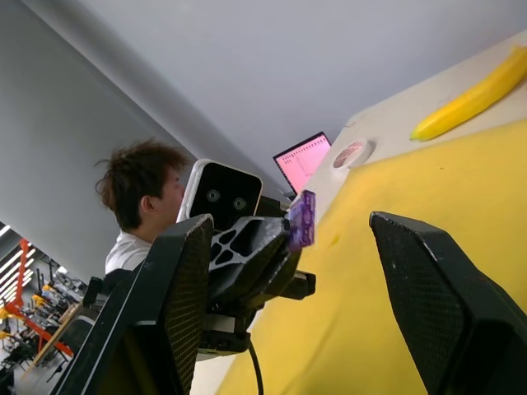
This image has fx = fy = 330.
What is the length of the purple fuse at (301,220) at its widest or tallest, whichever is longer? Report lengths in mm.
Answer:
18
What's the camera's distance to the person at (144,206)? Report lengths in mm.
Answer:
901
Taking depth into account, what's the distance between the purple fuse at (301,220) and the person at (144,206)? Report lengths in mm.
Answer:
871
